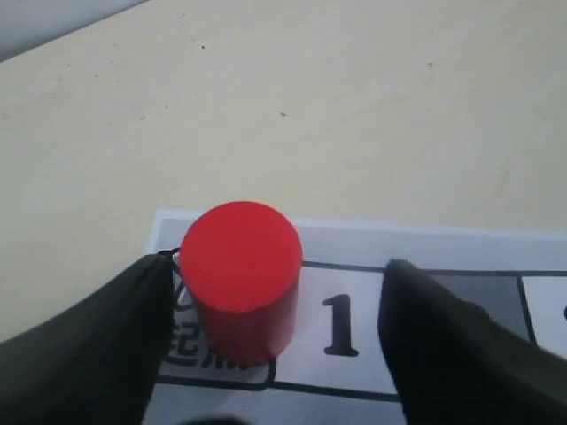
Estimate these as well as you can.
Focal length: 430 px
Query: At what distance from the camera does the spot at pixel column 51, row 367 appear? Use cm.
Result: 6.7
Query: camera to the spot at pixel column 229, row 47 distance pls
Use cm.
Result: 25.6
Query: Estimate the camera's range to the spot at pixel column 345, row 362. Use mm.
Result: 154
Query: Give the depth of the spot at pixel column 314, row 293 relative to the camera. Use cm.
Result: 16.9
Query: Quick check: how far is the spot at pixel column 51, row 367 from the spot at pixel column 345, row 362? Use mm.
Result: 110
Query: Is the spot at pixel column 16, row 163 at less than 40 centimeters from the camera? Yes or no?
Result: Yes.
